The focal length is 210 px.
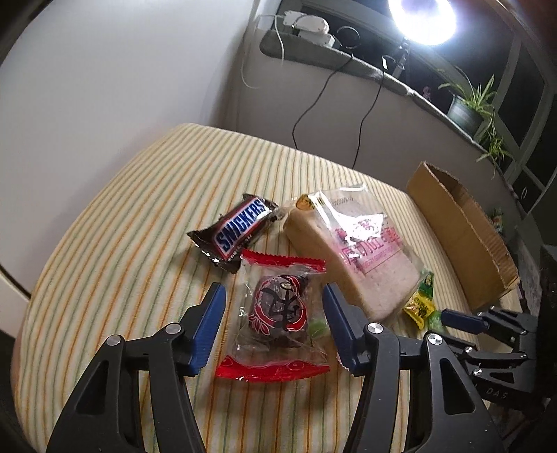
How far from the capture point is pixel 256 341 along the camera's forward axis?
0.328 ft

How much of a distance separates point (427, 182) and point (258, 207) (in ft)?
0.947

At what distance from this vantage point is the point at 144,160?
0.193m

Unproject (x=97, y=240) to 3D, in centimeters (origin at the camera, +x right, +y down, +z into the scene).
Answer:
(-13.5, 0.7, 12.2)

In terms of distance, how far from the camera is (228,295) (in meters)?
0.131

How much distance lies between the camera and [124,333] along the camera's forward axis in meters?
0.092

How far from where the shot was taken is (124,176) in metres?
0.171

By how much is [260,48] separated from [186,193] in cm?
48.5

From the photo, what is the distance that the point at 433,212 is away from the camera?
0.270 metres

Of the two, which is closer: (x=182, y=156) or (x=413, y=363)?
(x=413, y=363)

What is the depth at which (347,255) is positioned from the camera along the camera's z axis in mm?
139

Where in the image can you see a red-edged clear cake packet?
[279, 314]

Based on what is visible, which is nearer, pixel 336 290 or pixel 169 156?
pixel 336 290

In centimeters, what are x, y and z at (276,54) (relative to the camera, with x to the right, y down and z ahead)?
(0.6, -45.0, 40.7)

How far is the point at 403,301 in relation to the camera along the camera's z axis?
0.131 meters

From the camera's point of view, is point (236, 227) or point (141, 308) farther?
point (236, 227)

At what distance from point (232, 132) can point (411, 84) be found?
4.339 feet

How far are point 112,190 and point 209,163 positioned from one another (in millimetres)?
107

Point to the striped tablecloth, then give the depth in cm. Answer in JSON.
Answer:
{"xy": [122, 227], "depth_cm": 13.7}
